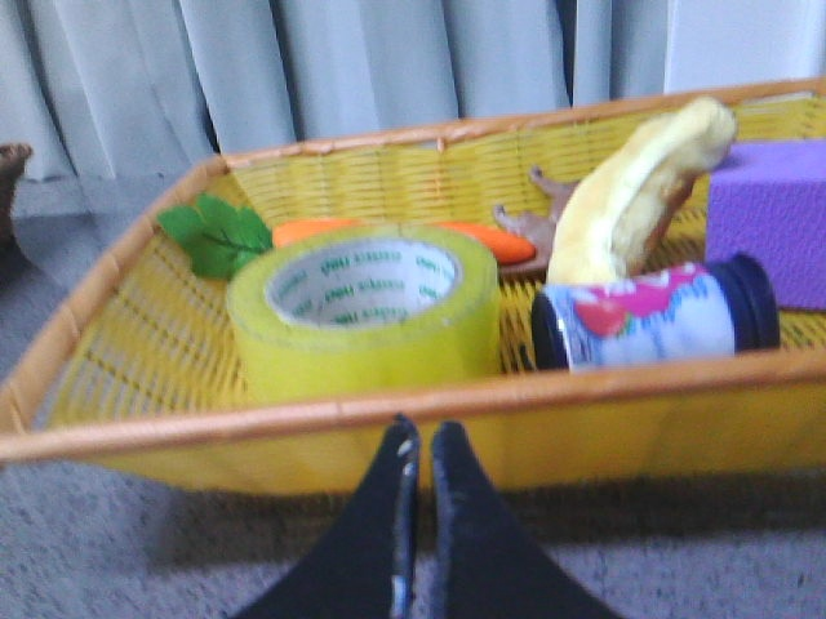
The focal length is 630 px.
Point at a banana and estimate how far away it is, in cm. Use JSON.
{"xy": [633, 188], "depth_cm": 30.3}
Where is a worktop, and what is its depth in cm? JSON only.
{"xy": [92, 569], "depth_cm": 21.6}
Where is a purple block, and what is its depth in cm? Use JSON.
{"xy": [773, 203], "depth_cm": 27.4}
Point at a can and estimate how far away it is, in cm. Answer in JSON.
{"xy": [653, 319], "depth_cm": 22.6}
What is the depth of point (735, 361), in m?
0.160
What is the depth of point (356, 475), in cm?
20.4
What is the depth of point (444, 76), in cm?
59.4
